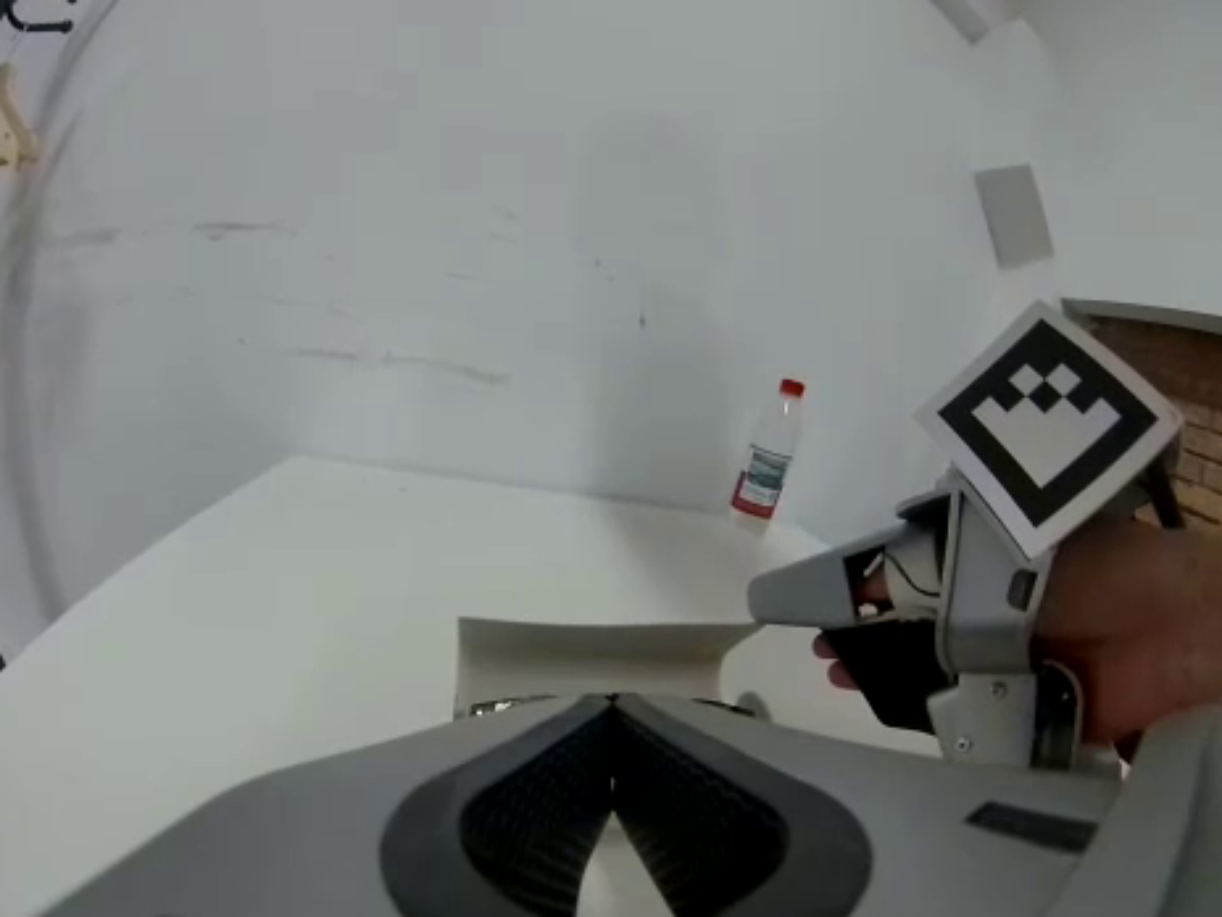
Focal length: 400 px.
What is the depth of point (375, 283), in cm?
42.4
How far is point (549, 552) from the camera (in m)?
0.39
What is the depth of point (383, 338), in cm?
44.7
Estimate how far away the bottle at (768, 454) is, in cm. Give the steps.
Actual size ≈ 19.3 cm
Opposite edges: (750, 514), (792, 381)
Apparent size = √((792 − 750)² + (514 − 381)²) = 139 px
Depth = focal length × actual size / apparent size = 400 × 19.3 / 139 = 55.5 cm
